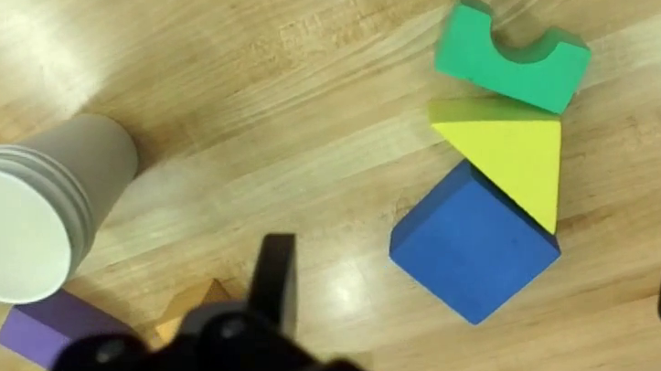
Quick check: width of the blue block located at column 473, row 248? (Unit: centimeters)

8.2 centimeters.

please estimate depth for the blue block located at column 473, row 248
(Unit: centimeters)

40.6 centimeters.

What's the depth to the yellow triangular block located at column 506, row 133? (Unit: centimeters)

37.3 centimeters.

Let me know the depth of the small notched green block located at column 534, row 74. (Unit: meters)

0.358 meters.

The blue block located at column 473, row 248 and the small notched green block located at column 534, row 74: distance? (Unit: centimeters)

11.1 centimeters.

